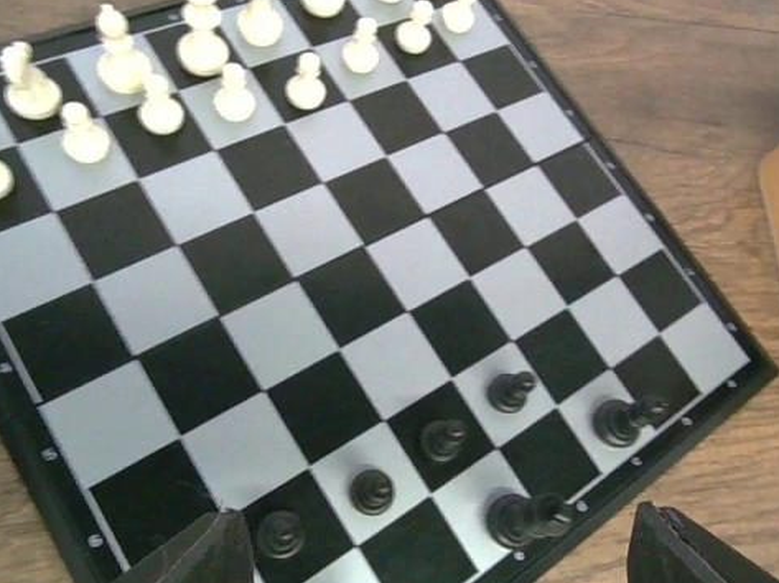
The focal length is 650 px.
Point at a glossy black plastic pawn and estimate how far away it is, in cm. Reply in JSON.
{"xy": [509, 391], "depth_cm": 24.2}
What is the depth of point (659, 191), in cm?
33.7
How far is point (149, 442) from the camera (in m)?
0.21
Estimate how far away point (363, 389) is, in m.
0.24
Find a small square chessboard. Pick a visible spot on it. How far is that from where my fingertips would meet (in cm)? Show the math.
Where the fingertips would meet: at (442, 548), depth: about 9.5 cm
Small square chessboard: at (228, 315), depth: about 23.7 cm
Forward = object depth - fingertip depth = 23.7 - 9.5 = 14.2 cm
Right of the fingertips: about -7.8 cm
Down from the fingertips: about -3.4 cm
Total distance = sqrt(forward^2 + right^2 + down^2) = sqrt(14.2^2 + (-7.8)^2 + (-3.4)^2) = 16.6 cm
